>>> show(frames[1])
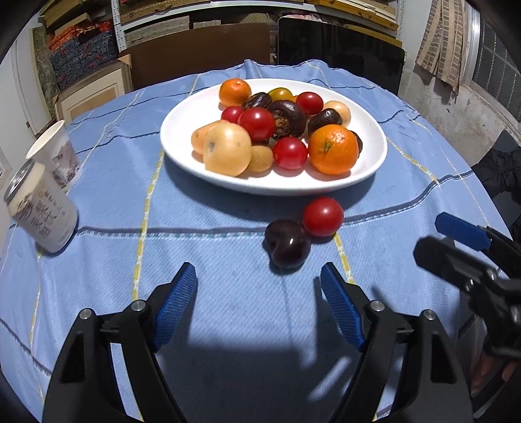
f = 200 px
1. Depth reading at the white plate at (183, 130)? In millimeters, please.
206 mm
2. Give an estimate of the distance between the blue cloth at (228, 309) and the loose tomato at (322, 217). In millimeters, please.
88 mm
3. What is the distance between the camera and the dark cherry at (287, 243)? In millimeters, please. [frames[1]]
121 mm
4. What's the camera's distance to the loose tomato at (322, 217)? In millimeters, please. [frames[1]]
132 mm
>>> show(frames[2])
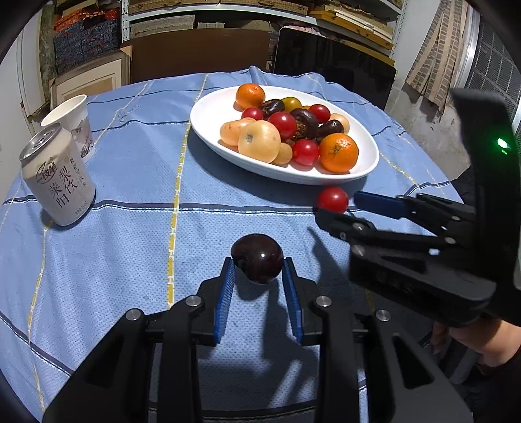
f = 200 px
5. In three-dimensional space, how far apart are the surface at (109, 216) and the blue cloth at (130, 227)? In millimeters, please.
30 mm
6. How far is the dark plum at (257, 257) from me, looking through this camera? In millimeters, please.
108 mm
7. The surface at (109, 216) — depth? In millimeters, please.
151 mm
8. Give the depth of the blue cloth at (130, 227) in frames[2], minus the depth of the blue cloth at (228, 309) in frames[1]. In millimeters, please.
32 mm
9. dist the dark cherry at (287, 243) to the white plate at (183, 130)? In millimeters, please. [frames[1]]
177 mm
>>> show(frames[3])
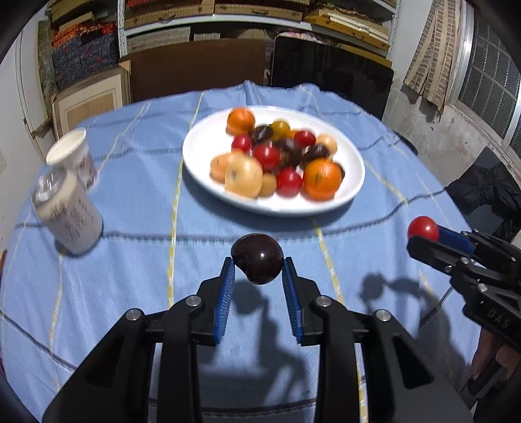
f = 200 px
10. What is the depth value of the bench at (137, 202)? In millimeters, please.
218 mm
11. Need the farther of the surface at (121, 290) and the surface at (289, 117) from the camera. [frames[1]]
the surface at (289, 117)
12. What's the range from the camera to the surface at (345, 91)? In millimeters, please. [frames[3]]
1110 mm
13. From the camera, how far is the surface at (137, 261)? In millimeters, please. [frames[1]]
134 mm
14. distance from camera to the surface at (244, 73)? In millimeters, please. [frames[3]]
1010 mm
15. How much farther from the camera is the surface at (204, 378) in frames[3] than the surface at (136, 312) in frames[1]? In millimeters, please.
51 mm
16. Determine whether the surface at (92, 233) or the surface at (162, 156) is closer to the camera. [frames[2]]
the surface at (92, 233)
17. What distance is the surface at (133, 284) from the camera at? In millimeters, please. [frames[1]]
123 mm
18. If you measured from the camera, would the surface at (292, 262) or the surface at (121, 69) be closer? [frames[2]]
the surface at (292, 262)
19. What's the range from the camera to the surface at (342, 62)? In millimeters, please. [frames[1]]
959 mm
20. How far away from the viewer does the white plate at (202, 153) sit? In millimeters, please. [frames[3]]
264 mm
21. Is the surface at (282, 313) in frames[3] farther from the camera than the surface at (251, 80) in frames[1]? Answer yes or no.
no
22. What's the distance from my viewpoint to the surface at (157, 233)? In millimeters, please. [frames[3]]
195 mm
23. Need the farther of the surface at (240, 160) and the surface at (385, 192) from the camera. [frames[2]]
the surface at (385, 192)
